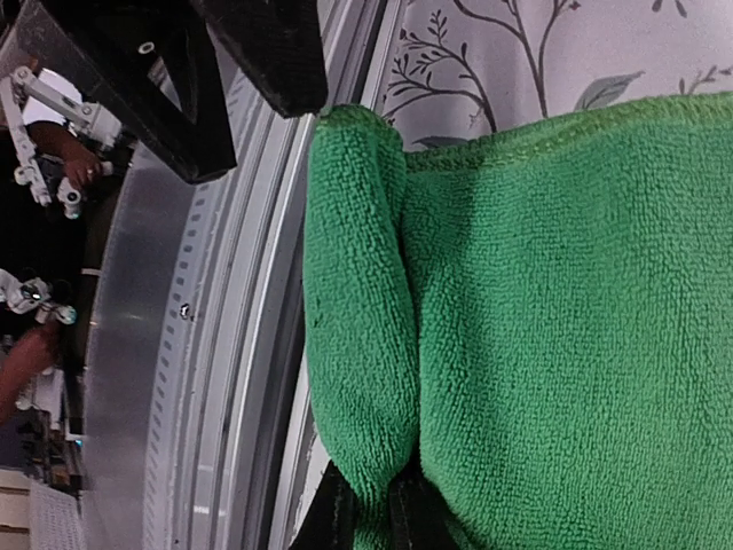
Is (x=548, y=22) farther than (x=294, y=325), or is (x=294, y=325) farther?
(x=294, y=325)

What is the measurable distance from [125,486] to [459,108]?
0.393m

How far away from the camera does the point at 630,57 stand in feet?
0.263

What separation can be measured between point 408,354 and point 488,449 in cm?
2.7

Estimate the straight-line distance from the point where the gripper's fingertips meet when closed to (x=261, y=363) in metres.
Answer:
0.091

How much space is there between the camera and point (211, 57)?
10.4 centimetres

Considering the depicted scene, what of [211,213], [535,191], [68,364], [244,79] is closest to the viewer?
[535,191]

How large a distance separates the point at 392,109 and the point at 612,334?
0.112 m

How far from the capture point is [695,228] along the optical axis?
52 millimetres

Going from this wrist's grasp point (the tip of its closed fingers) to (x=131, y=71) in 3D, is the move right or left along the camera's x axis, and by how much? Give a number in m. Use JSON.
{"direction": "left", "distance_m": 0.062}

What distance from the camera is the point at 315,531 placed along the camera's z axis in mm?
60

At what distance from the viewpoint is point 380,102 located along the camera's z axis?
5.84 inches

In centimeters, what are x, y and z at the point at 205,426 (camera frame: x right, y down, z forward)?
(-8.7, 8.2, 18.6)

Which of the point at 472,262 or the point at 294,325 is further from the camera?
the point at 294,325

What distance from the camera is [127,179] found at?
20.58 inches

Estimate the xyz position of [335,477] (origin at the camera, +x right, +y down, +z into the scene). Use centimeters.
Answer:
(-0.7, 4.5, 7.7)

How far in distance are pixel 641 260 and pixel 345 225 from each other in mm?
61

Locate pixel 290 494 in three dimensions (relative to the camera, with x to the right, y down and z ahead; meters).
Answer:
(-0.036, 0.104, 0.160)

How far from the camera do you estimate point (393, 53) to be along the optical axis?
14.8 centimetres

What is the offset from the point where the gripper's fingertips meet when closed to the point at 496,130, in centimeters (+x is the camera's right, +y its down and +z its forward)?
(3.7, -9.5, 1.4)

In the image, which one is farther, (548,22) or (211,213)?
(211,213)

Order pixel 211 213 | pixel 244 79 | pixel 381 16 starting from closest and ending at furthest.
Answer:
pixel 381 16, pixel 211 213, pixel 244 79

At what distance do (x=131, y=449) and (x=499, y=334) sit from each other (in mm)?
334

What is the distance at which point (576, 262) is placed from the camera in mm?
71

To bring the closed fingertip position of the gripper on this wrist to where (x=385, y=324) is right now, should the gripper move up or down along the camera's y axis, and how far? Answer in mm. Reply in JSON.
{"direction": "up", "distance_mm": 41}

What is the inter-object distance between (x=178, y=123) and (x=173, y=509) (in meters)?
0.232

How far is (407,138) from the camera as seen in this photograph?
131 mm
